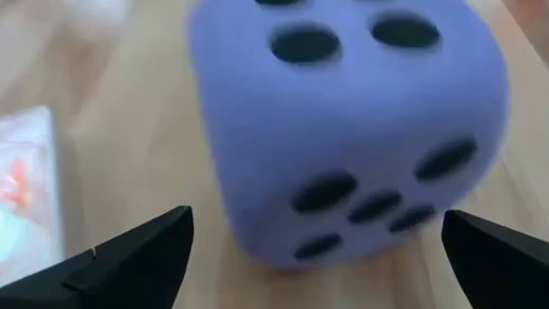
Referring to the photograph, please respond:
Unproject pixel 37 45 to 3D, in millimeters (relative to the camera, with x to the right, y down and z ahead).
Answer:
(-150, -69, 225)

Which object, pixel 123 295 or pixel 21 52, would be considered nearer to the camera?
pixel 123 295

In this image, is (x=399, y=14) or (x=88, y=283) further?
(x=399, y=14)

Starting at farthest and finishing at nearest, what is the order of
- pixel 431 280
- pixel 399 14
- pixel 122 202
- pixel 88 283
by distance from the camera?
pixel 122 202
pixel 431 280
pixel 399 14
pixel 88 283

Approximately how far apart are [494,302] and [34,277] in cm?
10.0

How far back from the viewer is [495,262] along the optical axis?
0.08 meters

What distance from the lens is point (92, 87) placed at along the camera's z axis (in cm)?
19.8

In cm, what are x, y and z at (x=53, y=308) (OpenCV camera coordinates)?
(-3.4, 2.3, 5.3)

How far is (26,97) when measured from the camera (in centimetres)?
19.3

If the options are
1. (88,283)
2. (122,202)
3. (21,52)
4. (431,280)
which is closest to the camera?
(88,283)

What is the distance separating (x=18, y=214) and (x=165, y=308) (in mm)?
74

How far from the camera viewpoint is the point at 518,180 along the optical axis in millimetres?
151

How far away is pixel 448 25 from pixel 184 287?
0.401 ft

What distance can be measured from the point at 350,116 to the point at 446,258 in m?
0.08

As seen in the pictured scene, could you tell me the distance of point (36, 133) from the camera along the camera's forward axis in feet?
0.49

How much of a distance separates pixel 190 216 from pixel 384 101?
65 mm

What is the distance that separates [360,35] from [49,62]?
0.20 m

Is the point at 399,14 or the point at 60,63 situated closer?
the point at 399,14

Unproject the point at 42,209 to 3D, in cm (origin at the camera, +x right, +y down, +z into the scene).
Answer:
(-8.3, 2.0, 12.6)

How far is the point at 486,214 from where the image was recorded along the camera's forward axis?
141mm

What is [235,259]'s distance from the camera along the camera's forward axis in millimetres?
132

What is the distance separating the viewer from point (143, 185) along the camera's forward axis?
155 millimetres

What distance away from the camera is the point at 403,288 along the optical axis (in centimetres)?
12.3
